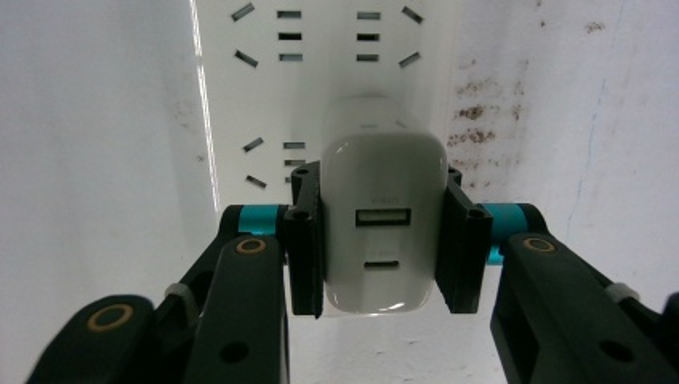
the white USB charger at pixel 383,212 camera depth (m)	0.090
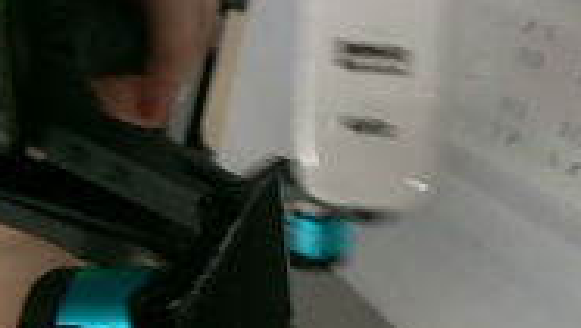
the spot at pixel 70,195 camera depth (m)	0.182
